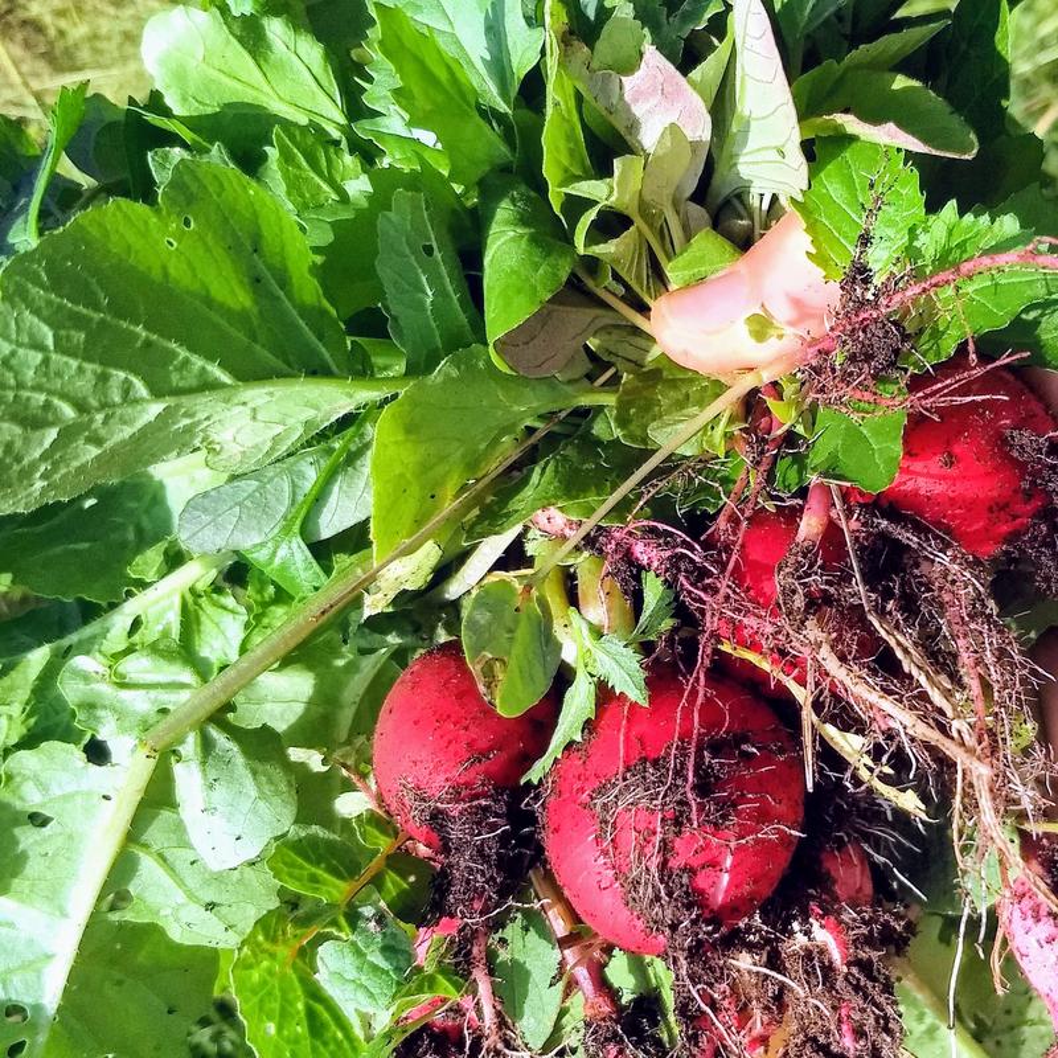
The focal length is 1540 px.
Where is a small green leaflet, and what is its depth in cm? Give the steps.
Position in the image: (448, 437)
Edge pixels: (372, 516), (544, 378)
Span in pixels = sqrt((544 - 372)^2 + (516 - 378)^2) = 221 px
Real span: about 2.9 cm
Depth = focal length * real span / span in pixels = 1540 * 2.9 / 221 = 20.2 cm
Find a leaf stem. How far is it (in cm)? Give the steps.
Position in the image: (322, 611)
Edge pixels: (147, 746), (607, 373)
Span in pixels = sqrt((607 - 147)^2 + (746 - 373)^2) = 592 px
Real span: about 8.4 cm
Depth = focal length * real span / span in pixels = 1540 * 8.4 / 592 = 21.9 cm
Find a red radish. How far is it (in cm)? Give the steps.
Position in the image: (697, 813)
Edge pixels: (570, 898), (776, 718)
Span in pixels = sqrt((776 - 570)^2 + (898 - 718)^2) = 274 px
Real span: about 3.9 cm
Depth = focal length * real span / span in pixels = 1540 * 3.9 / 274 = 21.9 cm
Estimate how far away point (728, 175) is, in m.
0.212
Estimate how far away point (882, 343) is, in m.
0.201
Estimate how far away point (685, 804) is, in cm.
21.5
